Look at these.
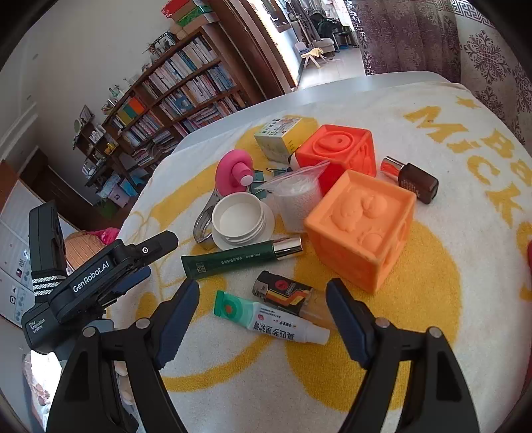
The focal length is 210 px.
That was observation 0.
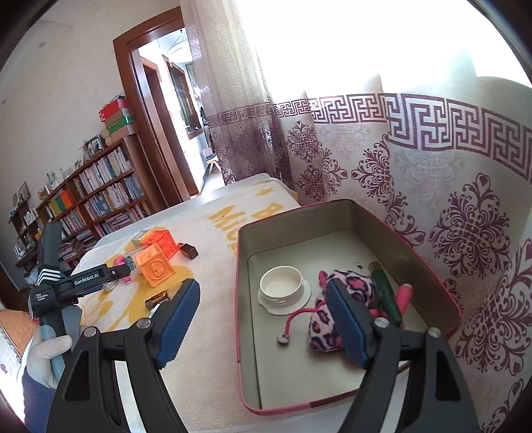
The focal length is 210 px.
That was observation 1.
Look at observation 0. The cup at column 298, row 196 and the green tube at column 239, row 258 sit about 0.072 m from each other.
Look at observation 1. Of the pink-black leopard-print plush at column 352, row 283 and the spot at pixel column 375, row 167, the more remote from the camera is the spot at pixel column 375, row 167.
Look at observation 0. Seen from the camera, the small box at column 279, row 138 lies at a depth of 0.214 m.
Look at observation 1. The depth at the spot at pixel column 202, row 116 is 3.561 m.
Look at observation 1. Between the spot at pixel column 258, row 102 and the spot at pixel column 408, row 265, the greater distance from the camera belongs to the spot at pixel column 258, row 102.
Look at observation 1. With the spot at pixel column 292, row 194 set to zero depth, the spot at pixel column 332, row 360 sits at -0.487 m.
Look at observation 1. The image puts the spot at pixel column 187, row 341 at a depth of 0.212 m.
